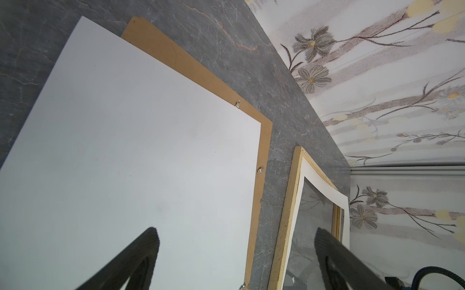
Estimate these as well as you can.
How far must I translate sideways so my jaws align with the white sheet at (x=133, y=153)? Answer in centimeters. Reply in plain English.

Maybe 12.1 centimeters left.

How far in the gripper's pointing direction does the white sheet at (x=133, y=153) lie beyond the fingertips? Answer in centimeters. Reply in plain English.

Close to 10.5 centimeters.

